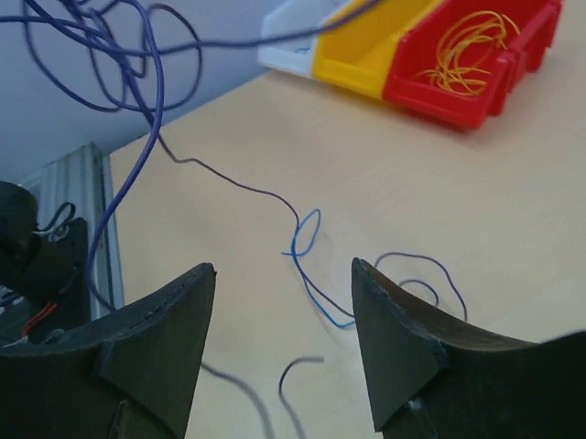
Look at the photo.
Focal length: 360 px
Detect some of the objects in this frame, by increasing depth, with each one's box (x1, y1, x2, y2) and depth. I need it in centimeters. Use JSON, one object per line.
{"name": "purple string", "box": [278, 357, 324, 439], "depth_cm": 27.4}
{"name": "red plastic bin", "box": [383, 0, 563, 129], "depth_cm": 36.1}
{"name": "yellow string", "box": [416, 11, 520, 96], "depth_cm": 45.2}
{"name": "white plastic bin", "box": [258, 0, 351, 78], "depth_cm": 52.5}
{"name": "yellow plastic bin", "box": [313, 0, 443, 99], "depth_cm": 53.7}

